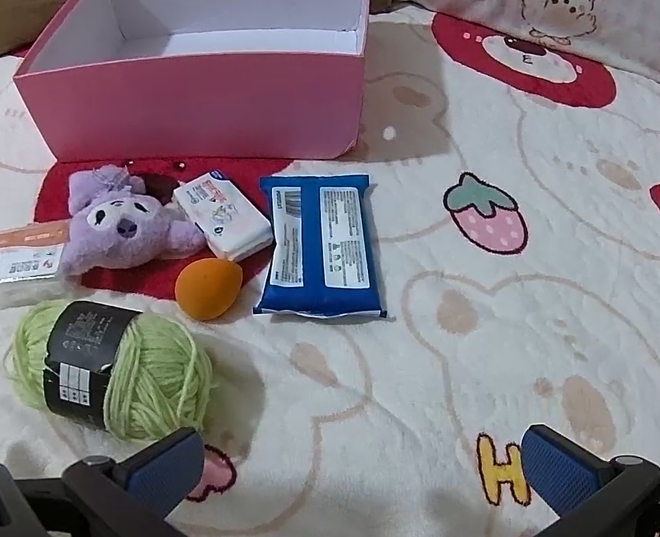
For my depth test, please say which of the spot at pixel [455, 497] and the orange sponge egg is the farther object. The orange sponge egg, I'd say.
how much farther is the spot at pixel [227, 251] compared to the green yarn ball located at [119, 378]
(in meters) By about 0.109m.
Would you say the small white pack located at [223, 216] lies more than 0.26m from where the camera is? Yes
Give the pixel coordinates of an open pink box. [202, 85]
